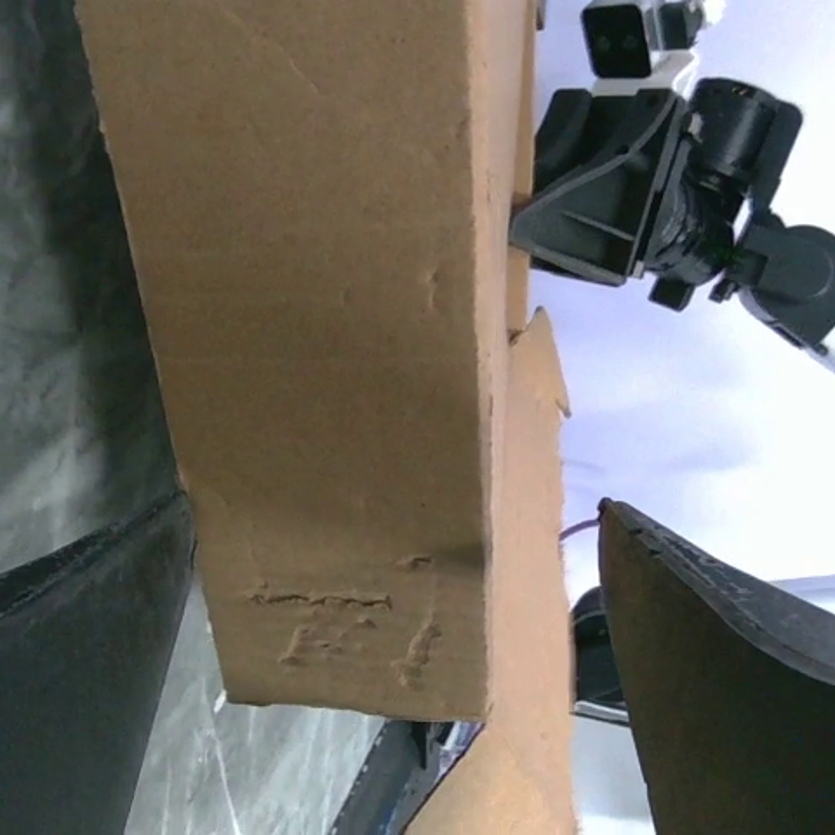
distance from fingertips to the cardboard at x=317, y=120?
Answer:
7.4cm
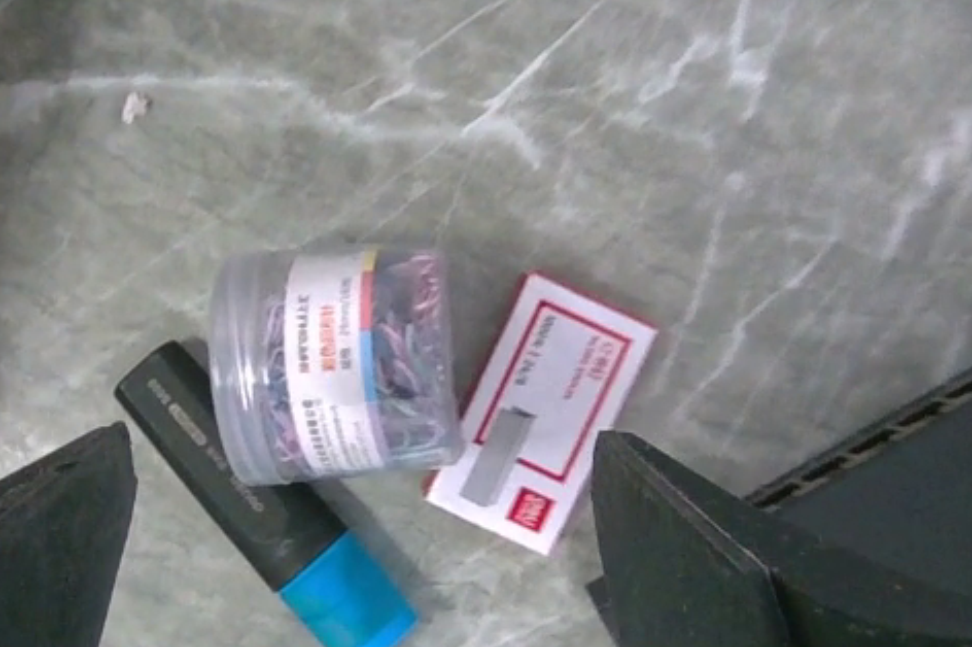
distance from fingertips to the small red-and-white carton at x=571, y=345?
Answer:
10.6cm
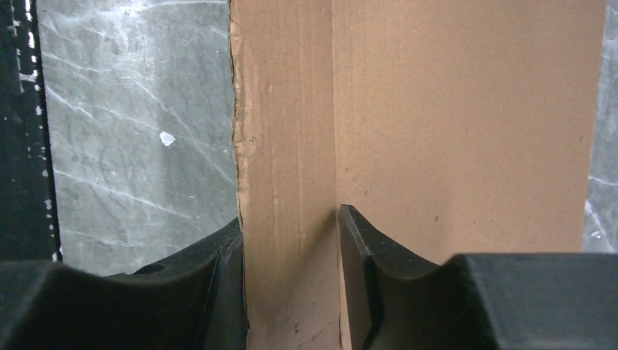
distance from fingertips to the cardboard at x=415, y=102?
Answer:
8.0cm
